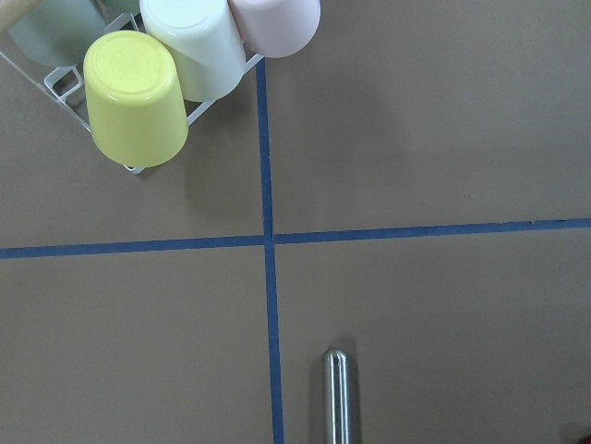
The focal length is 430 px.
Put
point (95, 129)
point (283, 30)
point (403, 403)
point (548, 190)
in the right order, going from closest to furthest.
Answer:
1. point (95, 129)
2. point (283, 30)
3. point (403, 403)
4. point (548, 190)

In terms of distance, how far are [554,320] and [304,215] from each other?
26.6 cm

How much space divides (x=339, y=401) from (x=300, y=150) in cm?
24.3

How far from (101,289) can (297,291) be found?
0.188m

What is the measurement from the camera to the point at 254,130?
17.18 inches

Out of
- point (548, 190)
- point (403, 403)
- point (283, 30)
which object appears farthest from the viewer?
point (548, 190)

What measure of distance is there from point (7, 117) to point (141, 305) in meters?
0.235

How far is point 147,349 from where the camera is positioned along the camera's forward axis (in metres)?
0.404

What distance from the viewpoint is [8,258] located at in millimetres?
411

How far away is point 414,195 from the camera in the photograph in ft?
1.419

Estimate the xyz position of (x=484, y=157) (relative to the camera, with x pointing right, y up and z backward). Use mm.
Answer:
(193, 68, -440)

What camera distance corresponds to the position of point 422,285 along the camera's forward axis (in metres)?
0.421

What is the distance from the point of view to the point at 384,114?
0.443 meters

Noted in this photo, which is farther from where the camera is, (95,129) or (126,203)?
(126,203)

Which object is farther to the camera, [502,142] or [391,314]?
[502,142]

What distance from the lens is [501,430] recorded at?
1.327 ft

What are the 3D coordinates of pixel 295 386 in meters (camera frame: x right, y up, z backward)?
(-0.001, -0.152, -0.404)

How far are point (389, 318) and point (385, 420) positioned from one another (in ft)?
0.307

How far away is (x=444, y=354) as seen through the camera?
412 mm

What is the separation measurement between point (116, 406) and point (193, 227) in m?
0.180

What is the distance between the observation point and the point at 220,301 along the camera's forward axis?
1.353 ft

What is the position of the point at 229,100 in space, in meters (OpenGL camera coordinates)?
(-0.068, 0.127, -0.440)

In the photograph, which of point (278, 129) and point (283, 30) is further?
point (278, 129)
